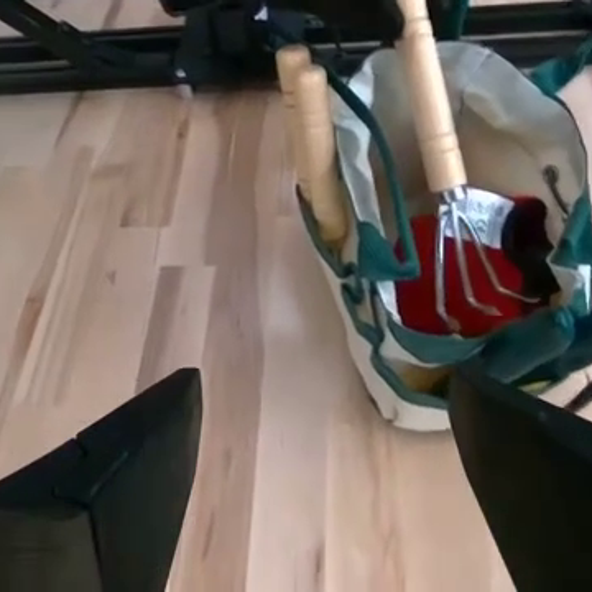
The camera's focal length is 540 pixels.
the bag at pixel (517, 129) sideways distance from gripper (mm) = right: 118
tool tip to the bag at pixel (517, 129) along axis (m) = 0.213
